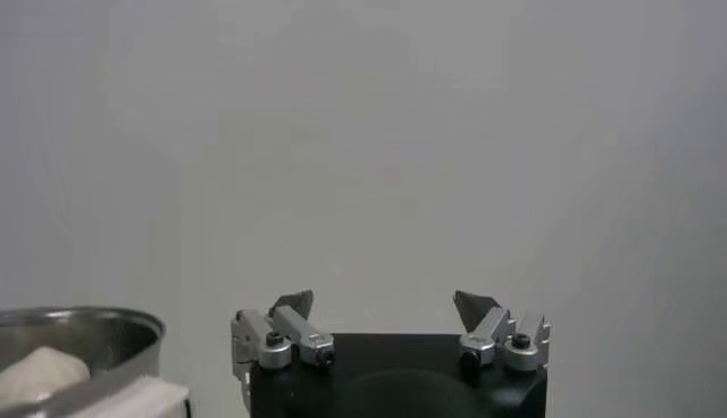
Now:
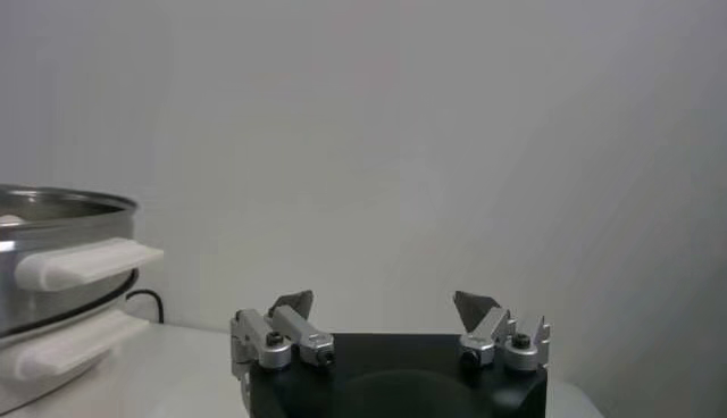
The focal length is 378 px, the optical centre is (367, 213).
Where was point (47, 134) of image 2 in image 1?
[83, 237]
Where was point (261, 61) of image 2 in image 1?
[281, 156]
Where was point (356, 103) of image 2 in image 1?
[376, 192]
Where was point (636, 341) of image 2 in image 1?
out of view
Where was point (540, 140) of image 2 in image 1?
[569, 217]
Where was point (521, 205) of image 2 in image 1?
[558, 285]
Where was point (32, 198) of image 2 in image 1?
[65, 319]
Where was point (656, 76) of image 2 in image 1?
[685, 144]
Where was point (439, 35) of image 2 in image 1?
[453, 120]
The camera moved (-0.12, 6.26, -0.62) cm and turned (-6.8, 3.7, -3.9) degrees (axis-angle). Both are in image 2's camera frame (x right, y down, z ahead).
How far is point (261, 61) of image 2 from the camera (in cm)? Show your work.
Same point in image 1: (281, 156)
Lens distortion: small
Without the rotation = (281, 156) rotated by (6.8, -3.7, 3.9) degrees = (258, 101)
Shift in y = 101 − 61 = 40 px
Pixels from centre = 101 − 213 = -112 px
Depth = (focal length × move down − pixels from centre × move ahead) / shift = (378 × 6.26 − (-112) × (-0.62)) / 40 = (2366.28 − 69.44) / 40 = 2296.84 / 40 = 57.4 cm
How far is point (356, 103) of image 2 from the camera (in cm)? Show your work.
Same point in image 1: (376, 192)
Lens distortion: small
Without the rotation = (376, 192) rotated by (6.8, -3.7, 3.9) degrees = (354, 146)
Shift in y = 146 − 103 = 43 px
Pixels from centre = 146 − 213 = -67 px
Depth = (focal length × move down − pixels from centre × move ahead) / shift = (378 × 6.26 − (-67) × (-0.62)) / 43 = (2366.28 − 41.54) / 43 = 2324.74 / 43 = 54.1 cm
